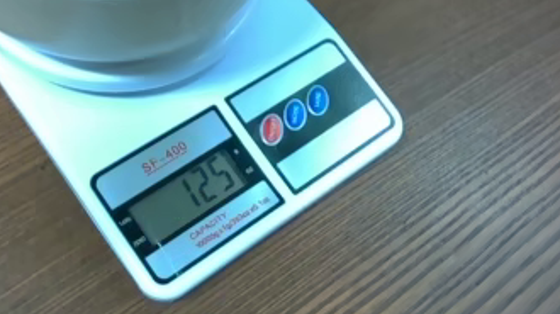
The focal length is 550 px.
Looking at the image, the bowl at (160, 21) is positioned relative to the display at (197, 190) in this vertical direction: up.
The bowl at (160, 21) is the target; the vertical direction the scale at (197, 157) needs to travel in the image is up.
